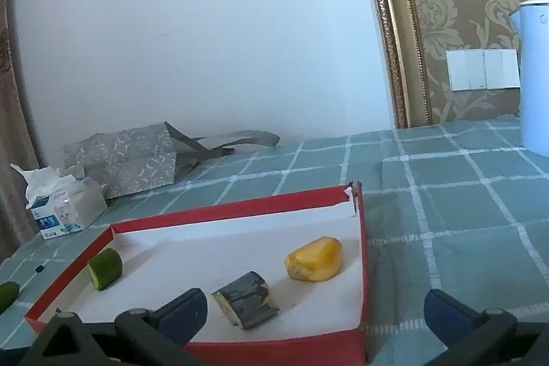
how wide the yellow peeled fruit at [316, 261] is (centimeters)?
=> 3.2 centimeters
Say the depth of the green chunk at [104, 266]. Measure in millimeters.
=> 296 millimeters
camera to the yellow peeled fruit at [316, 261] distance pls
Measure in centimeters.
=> 24.9 centimeters
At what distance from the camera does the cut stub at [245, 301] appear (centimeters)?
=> 21.4 centimeters
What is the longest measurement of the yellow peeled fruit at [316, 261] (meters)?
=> 0.048 meters
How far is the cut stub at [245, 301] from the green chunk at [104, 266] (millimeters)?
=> 194 millimeters
